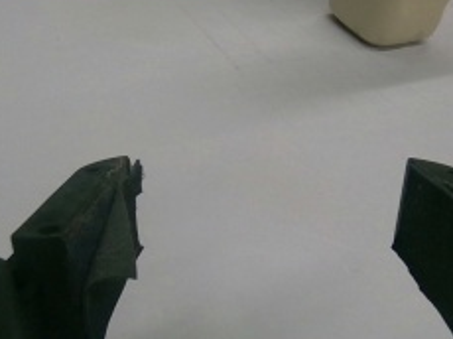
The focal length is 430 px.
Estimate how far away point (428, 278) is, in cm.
9.8
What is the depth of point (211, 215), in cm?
21.6
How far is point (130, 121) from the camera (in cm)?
25.5
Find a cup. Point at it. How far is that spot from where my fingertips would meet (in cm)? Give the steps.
Where the fingertips would meet: at (265, 196), depth ≈ 10.8 cm
Cup: at (394, 8), depth ≈ 33.6 cm
Forward = object depth - fingertip depth = 33.6 - 10.8 = 22.8 cm
Right of the fingertips ≈ 11.2 cm
Down from the fingertips ≈ -15.8 cm
Straight-line distance = sqrt(forward^2 + right^2 + down^2) = sqrt(22.8^2 + 11.2^2 + (-15.8)^2) = 29.9 cm
